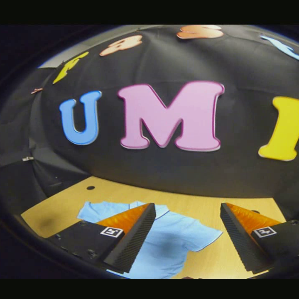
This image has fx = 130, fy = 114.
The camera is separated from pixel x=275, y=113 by 0.229 m.
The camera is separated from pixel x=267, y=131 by 0.274 m.
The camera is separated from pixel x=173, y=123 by 0.407 m.
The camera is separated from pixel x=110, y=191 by 0.673 m.
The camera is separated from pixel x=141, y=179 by 0.619 m.
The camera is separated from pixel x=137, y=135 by 0.483 m.
